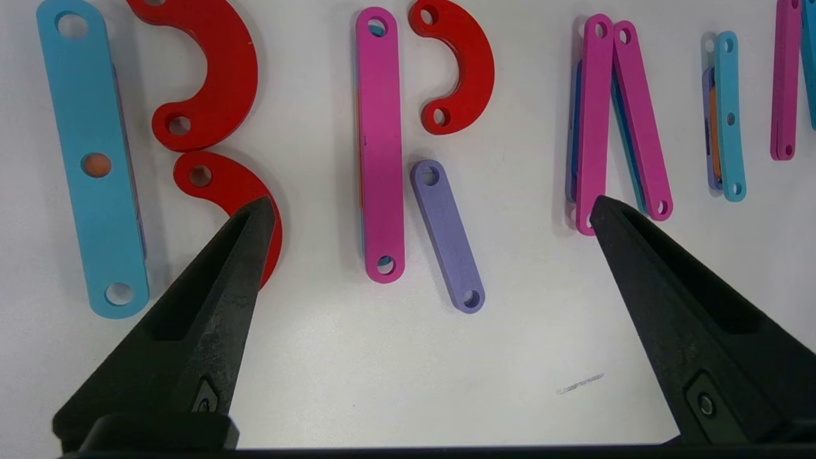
Pulling the light-blue strip at [96, 159] toward the side edge of the photo it's closest to: right or left?
Answer:
Left
If a line-scan sensor read this frame column by column starting from the right edge, which would it capture first, the purple strip at [446, 236] or the light-blue strip at [96, 159]?
Answer:
The purple strip
